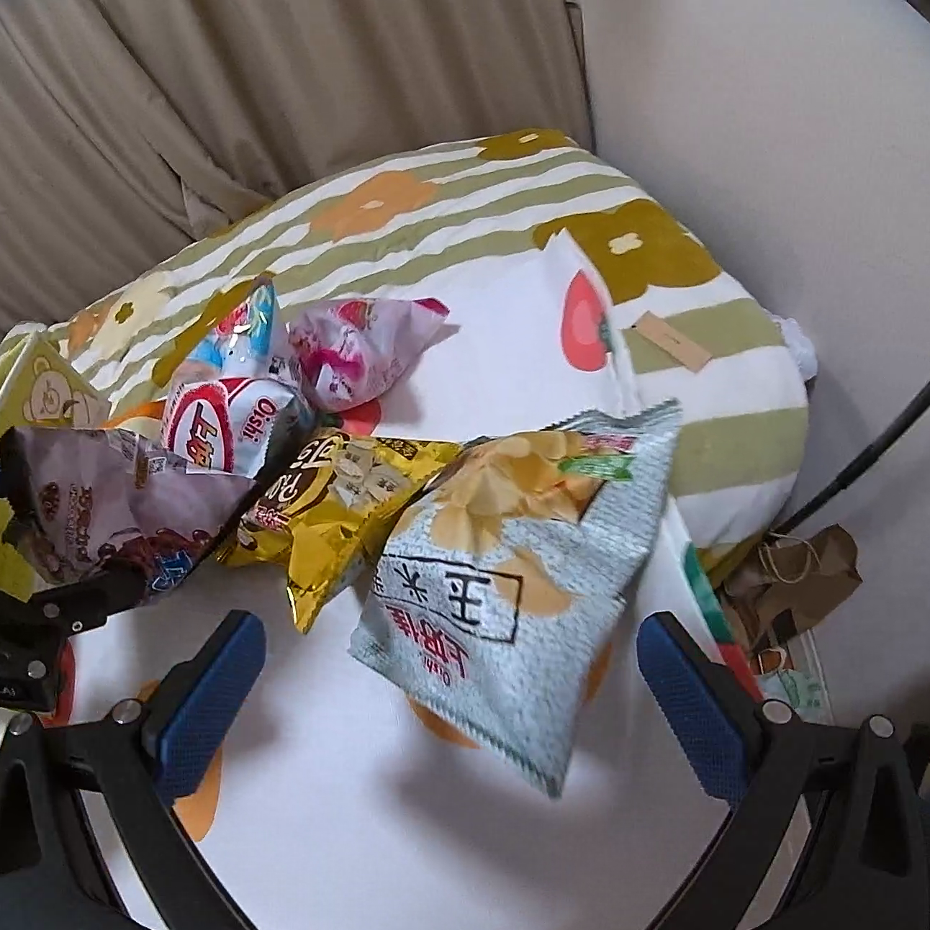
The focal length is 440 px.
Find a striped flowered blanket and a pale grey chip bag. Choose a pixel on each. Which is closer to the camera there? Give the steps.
Striped flowered blanket: pixel (404, 225), depth ≈ 69.0 cm
Pale grey chip bag: pixel (504, 576), depth ≈ 11.6 cm
Depths: 11.6 < 69.0
Answer: pale grey chip bag
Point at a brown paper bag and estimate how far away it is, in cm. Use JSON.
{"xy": [789, 583], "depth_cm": 50.5}
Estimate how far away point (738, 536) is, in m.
0.407
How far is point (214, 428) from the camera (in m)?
0.177
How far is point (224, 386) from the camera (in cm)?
17.5
